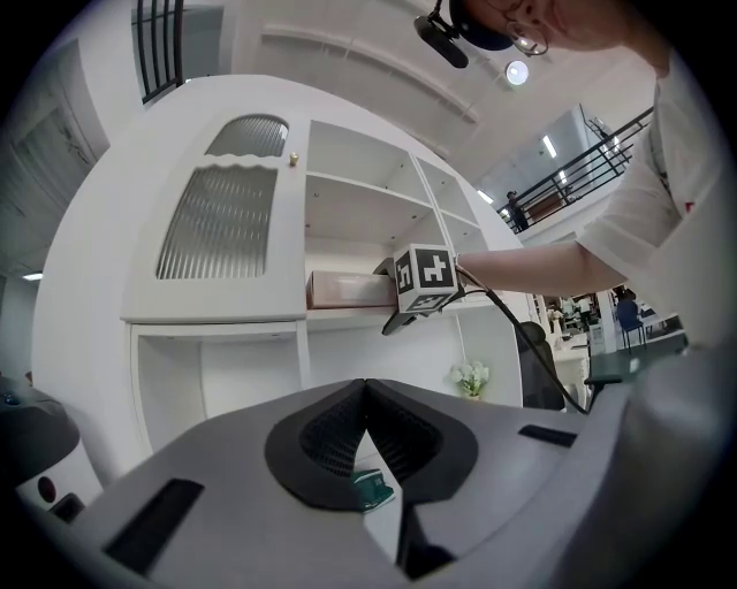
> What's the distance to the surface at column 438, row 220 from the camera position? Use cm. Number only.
47
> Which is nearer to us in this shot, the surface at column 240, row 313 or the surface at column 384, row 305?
surface at column 240, row 313
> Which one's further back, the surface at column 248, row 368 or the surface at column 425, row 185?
surface at column 425, row 185
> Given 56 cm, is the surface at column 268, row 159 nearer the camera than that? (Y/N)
Y
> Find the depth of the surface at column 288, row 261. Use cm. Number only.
24
